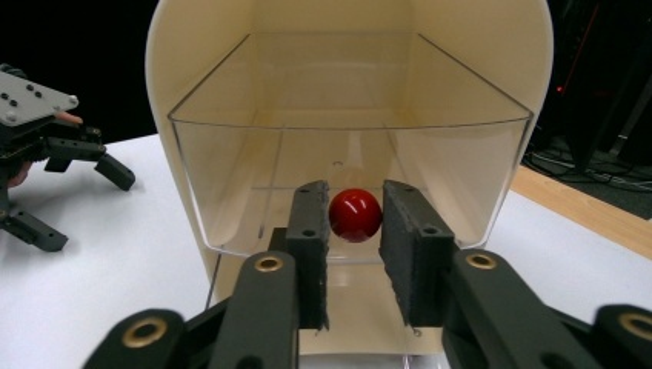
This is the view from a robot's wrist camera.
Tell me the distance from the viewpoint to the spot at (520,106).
Around 0.117 metres.

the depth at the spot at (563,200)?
Depth: 0.381 metres.

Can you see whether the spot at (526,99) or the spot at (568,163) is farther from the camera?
The spot at (568,163), it's more distant.

